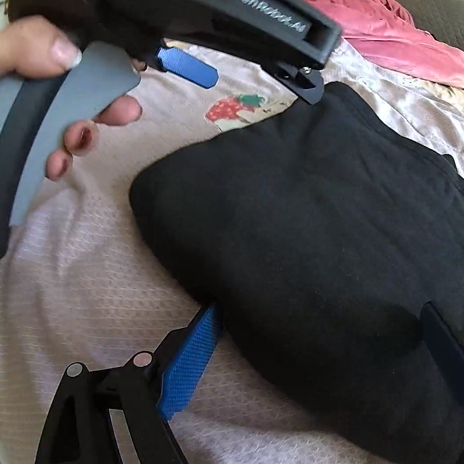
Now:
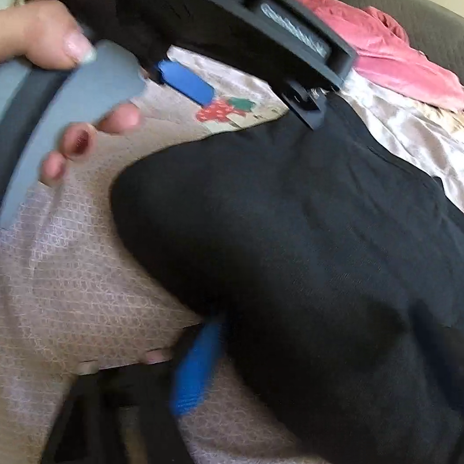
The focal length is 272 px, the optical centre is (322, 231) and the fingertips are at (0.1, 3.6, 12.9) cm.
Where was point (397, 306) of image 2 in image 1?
[405, 292]
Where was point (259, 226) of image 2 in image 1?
[267, 224]
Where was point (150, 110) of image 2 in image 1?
[160, 113]
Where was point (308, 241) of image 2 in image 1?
[315, 234]
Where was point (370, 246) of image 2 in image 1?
[380, 231]
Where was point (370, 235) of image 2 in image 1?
[380, 220]
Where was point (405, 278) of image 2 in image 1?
[415, 259]
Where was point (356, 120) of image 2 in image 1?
[364, 106]
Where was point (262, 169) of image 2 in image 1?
[270, 164]
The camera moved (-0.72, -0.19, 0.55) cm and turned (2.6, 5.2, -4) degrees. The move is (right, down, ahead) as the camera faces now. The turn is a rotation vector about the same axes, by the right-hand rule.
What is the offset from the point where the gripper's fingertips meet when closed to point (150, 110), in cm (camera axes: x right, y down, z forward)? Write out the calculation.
Same point in image 1: (160, 113)
Lens distortion: too large to triangulate
Depth ≈ 18.8 cm
Right of the camera ≈ -15.2 cm
Down from the camera ≈ -10.8 cm
Offset = (right, down, depth) - fingertips = (-15.2, -10.8, 18.8) - (0.1, 3.6, 12.9) = (-15.3, -14.4, 5.9) cm
Between the fingers? no
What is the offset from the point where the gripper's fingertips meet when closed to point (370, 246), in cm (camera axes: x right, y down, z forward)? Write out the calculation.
Same point in image 1: (380, 231)
Lens distortion: too large to triangulate
Depth ≈ 14.0 cm
Right of the camera = (x - centre x) × depth / focal length = (370 - 322) × 14.0 / 272 = 2.5 cm
Down from the camera = (y - centre y) × depth / focal length = (246 - 231) × 14.0 / 272 = 0.8 cm
Offset = (right, down, depth) - fingertips = (2.5, 0.8, 14.0) - (0.1, 3.6, 12.9) = (2.4, -2.8, 1.1) cm
Between the fingers? no
